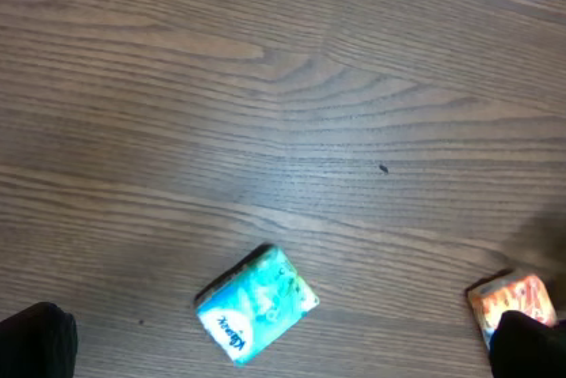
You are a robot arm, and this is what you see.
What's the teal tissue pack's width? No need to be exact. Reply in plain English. Measured across, the teal tissue pack comes to 0.07 m.
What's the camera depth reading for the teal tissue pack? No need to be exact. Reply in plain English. The scene depth at the teal tissue pack is 0.31 m.
